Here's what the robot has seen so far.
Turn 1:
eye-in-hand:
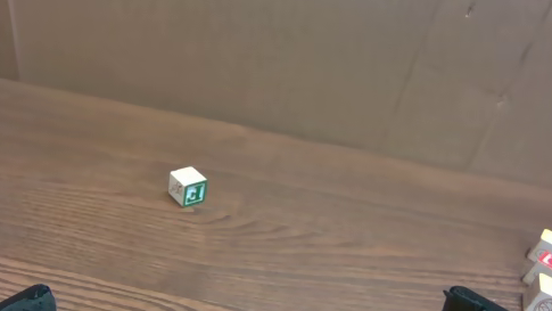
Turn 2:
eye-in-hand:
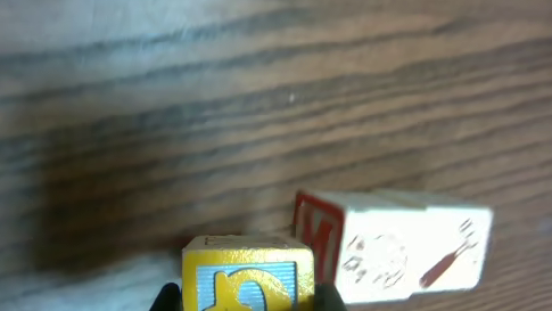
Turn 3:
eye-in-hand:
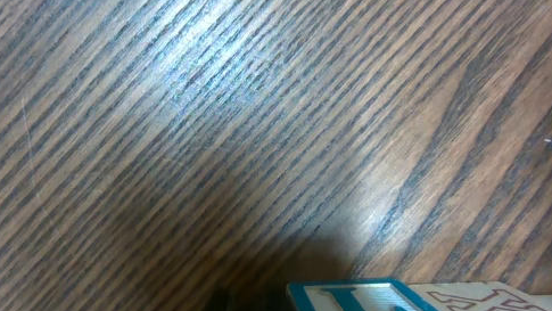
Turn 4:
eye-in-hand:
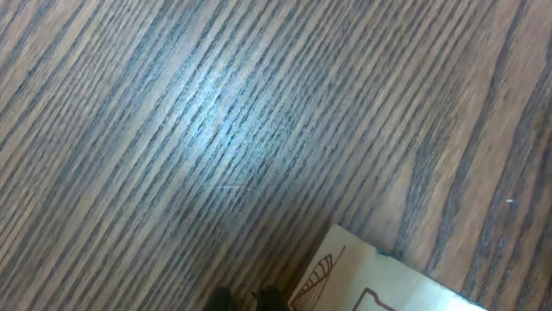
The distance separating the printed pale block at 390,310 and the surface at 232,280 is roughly 44 mm.
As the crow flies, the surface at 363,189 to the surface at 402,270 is 25 mm.
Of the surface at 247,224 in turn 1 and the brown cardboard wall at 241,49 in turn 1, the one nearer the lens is the surface at 247,224 in turn 1.
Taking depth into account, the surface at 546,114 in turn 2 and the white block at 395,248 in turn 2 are 122 mm apart.
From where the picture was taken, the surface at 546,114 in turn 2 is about 183 mm away.
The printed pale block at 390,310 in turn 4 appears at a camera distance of 100 mm.
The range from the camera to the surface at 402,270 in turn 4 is 104 mm.
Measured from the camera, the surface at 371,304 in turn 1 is 328 mm away.
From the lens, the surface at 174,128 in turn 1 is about 566 mm away.
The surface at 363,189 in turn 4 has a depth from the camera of 111 mm.
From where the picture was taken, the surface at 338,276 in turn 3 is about 98 mm away.
